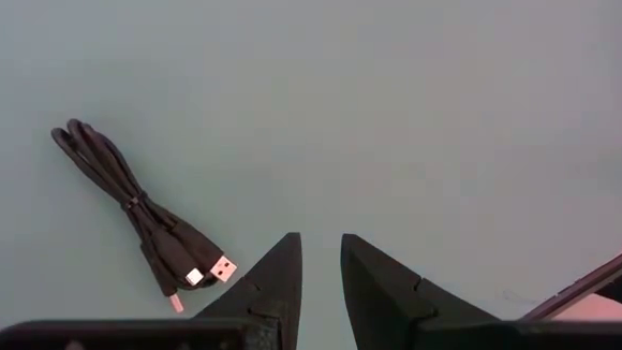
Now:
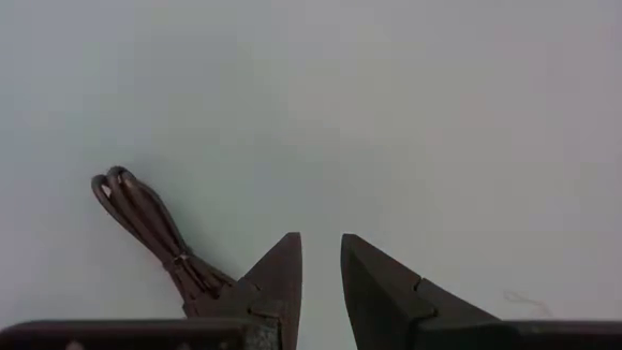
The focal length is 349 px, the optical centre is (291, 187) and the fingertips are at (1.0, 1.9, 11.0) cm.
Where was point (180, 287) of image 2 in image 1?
[137, 224]
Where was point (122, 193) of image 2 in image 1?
[84, 141]
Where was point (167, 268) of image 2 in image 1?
[125, 209]
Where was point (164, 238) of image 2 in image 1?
[122, 181]
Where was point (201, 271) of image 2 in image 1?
[156, 211]
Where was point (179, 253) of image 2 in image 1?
[135, 195]
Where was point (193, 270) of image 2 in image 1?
[149, 209]
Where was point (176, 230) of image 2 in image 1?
[132, 176]
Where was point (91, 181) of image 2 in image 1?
[51, 132]
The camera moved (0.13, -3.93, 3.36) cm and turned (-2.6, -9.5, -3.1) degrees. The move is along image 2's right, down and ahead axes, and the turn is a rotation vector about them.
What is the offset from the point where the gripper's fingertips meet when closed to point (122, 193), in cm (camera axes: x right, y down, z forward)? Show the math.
In image 1: (84, 141)
Lens distortion: small
With the camera's turn undone = (84, 141) rotated by (2.6, 9.5, 3.1) degrees = (158, 120)
Disparity in y = 120 - 193 = -73 px
Pixels from centre = 120 - 187 = -67 px
Depth = (focal length × move down - pixels from centre × move ahead) / disparity = (349 × (-3.93) - (-67) × 3.36) / (-73) = (-1371.57 - (-225.12)) / (-73) = -1146.45 / (-73) = 15.7 cm
Right of the camera = (x - centre x) × depth / focal length = (122 - 291) × 15.7 / 349 = -7.6 cm
Down from the camera = (y - centre y) × depth / focal length = (193 - 187) × 15.7 / 349 = 0.3 cm
From the fingertips = (right, down, depth) - fingertips = (-7.6, 0.3, 15.7) - (1.0, 1.9, 11.0) = (-8.6, -1.6, 4.7) cm
Would the fingertips close on that exact spot? no
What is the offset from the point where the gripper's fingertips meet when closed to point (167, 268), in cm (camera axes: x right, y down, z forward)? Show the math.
In image 1: (125, 209)
Lens distortion: small
With the camera's turn undone = (125, 209) rotated by (2.6, 9.5, 3.1) degrees = (191, 185)
Disparity in y = 185 - 268 = -83 px
Pixels from centre = 185 - 187 = -2 px
Depth = (focal length × move down - pixels from centre × move ahead) / disparity = (349 × (-3.93) - (-2) × 3.36) / (-83) = (-1371.57 - (-6.72)) / (-83) = -1364.85 / (-83) = 16.4 cm
Right of the camera = (x - centre x) × depth / focal length = (167 - 291) × 16.4 / 349 = -5.8 cm
Down from the camera = (y - centre y) × depth / focal length = (268 - 187) × 16.4 / 349 = 3.8 cm
From the fingertips = (right, down, depth) - fingertips = (-5.8, 3.8, 16.4) - (1.0, 1.9, 11.0) = (-6.8, 1.9, 5.4) cm
Would the fingertips close on that exact spot? no
